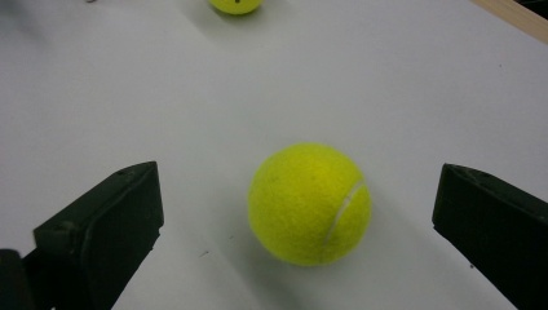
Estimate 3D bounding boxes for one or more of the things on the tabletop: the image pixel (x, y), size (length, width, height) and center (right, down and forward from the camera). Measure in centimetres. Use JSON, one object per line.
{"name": "yellow tennis ball", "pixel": [309, 204], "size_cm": [5.6, 5.5, 6.6], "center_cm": [1.5, 3.2, 15.4]}

